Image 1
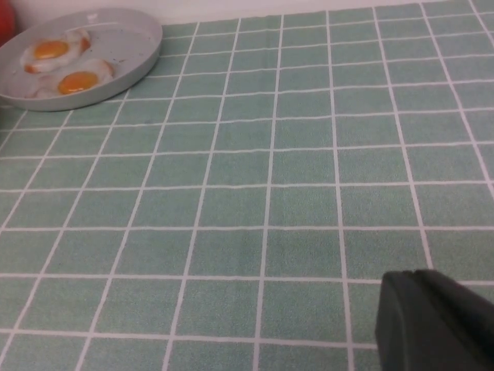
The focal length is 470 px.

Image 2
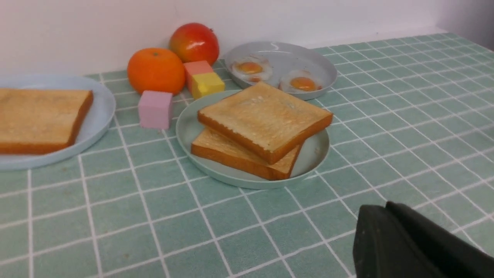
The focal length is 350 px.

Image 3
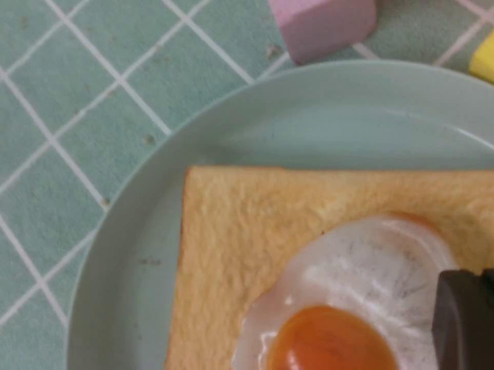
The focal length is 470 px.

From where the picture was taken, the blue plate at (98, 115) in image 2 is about 17 in away.
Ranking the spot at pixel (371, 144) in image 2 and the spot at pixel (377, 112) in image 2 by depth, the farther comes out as the spot at pixel (377, 112) in image 2.
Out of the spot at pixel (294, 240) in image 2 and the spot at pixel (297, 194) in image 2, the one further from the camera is the spot at pixel (297, 194) in image 2.
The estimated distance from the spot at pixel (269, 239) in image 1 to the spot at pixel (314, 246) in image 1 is 1 in.
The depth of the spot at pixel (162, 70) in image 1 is 19 in.
